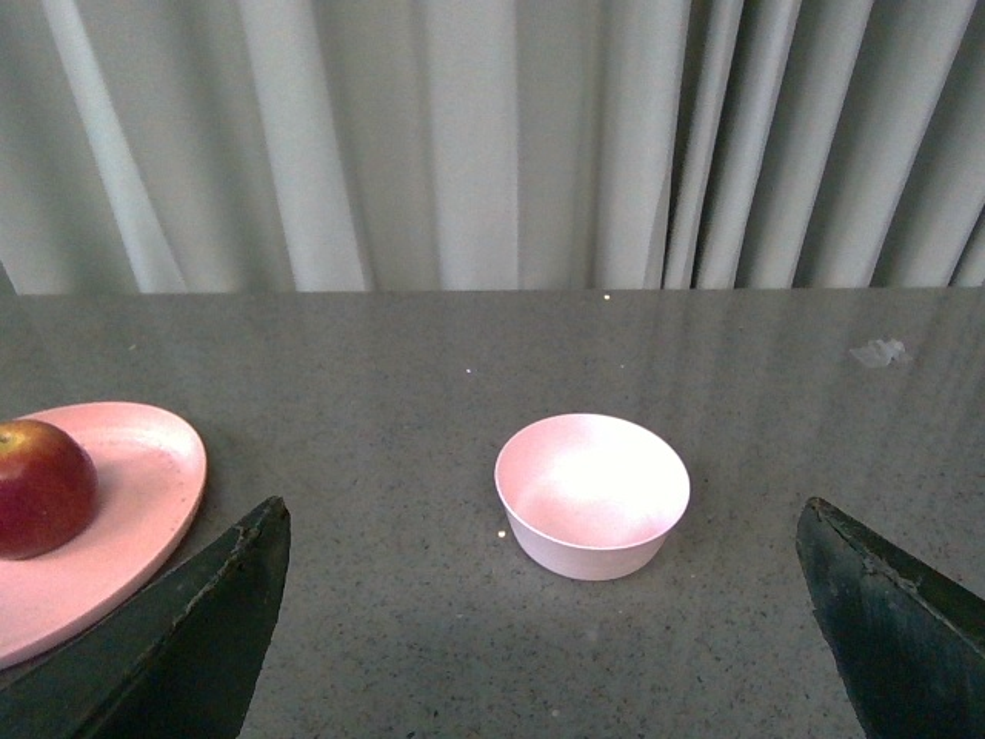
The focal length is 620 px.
[request] What distance is the apple located at (x=50, y=481) from the robot's fingertips, in cm? Round it. Write numbers in words.
[reply] thirty-nine centimetres
[request] how far do the fingers have to go forward to get to the bowl located at (x=593, y=488)
(Unit: cm) Round it. Write numbers in words.
[reply] twenty-six centimetres
[request] Does the bowl located at (x=593, y=488) lie left or right of the jaws?
[reply] right
